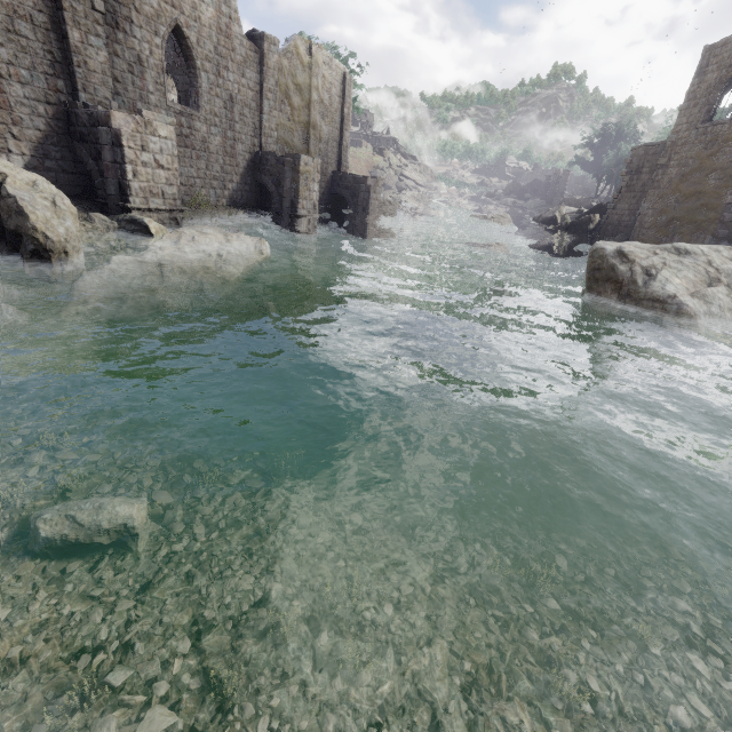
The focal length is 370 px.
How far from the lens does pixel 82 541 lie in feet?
13.0

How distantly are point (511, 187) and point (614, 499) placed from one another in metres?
70.8

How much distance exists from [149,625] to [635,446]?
8571mm

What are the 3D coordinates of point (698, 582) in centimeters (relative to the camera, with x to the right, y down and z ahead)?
(426, 278, 470)

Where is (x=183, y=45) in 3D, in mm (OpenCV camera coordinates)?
(-8053, -14162, 16156)

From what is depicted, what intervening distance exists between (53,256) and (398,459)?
904cm

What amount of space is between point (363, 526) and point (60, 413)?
4.92m

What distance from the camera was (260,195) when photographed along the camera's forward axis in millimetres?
22438

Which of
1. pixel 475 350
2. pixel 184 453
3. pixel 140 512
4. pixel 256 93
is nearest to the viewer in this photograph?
pixel 140 512

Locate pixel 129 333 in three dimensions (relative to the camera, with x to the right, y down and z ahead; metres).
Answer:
(-5.08, -0.70, 7.87)

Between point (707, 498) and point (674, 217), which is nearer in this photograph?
point (707, 498)

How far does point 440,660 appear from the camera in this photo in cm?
357

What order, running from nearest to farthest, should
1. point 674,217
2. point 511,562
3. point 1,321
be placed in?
point 511,562 → point 1,321 → point 674,217

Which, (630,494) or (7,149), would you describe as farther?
(7,149)

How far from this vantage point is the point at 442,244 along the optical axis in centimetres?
2772

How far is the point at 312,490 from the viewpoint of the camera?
5.31 meters

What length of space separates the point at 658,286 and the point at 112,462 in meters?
13.5

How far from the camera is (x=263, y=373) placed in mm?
7848

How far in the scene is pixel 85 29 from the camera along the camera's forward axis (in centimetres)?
1241

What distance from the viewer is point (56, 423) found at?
5.43 metres

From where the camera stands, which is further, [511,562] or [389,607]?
[511,562]

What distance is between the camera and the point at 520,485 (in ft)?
20.0

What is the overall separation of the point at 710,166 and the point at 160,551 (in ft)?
103
